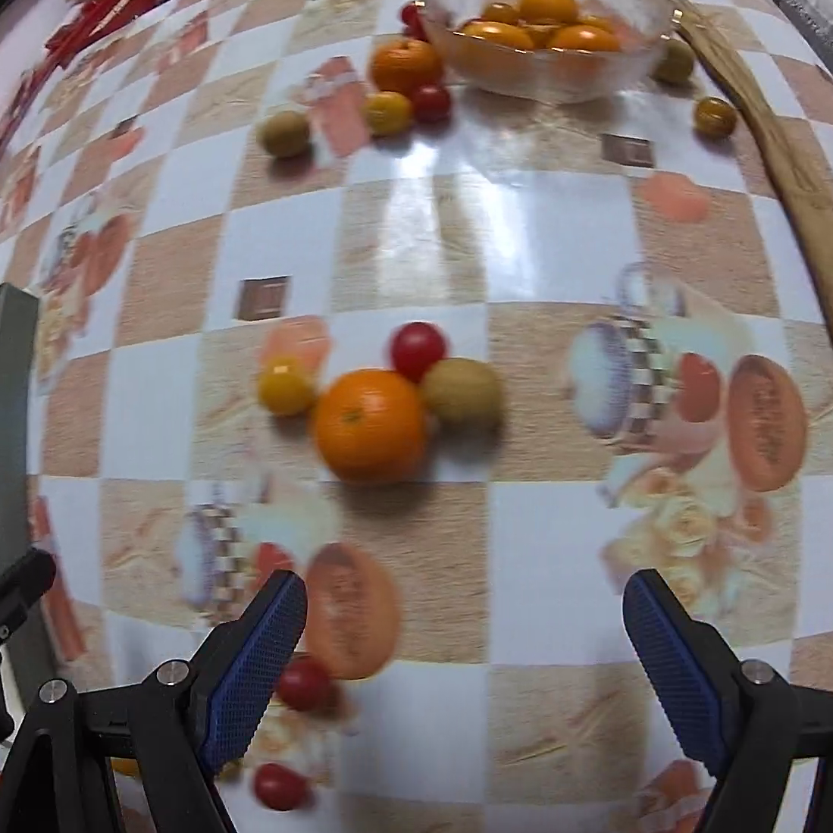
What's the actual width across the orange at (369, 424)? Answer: 3.6 centimeters.
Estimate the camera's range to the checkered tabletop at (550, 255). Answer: 17.0 centimeters.
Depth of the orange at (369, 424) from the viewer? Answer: 13.7 centimeters.
